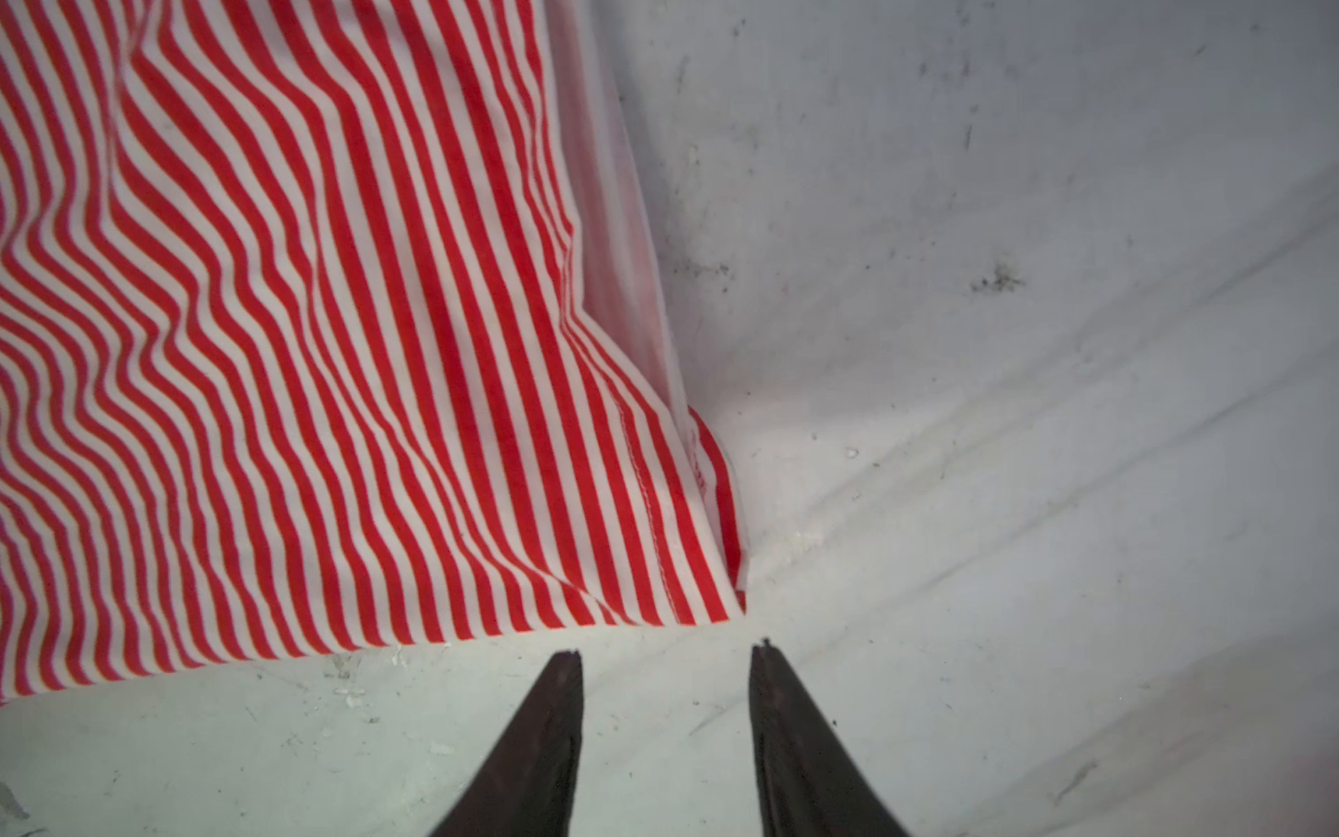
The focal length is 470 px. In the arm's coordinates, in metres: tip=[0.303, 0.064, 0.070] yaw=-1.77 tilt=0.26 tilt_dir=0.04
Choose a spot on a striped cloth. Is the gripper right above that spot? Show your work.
Striped cloth: pixel (337, 437)
Spot straight below the gripper: (674, 549)
Offset right in the image: about -0.108 m
Offset up in the image: about 0.029 m
Image right, in the arm's axes = (cos(yaw), sin(yaw)) = (cos(-1.77), sin(-1.77)) = (-0.198, -0.980)
Image up, in the arm's axes = (-sin(yaw), cos(yaw)) = (0.980, -0.198)
Move = offset right * image right + offset up * image up = -0.108 * (-0.198, -0.980) + 0.029 * (0.980, -0.198) = (0.050, 0.100) m
Goal = tip + move = (0.303, 0.064) + (0.050, 0.100) = (0.353, 0.164) m
Distance to move = sqrt(0.050^2 + 0.100^2) = 0.112 m
Lined up (within 0.02 m)? 0.112 >= 0.02, so no
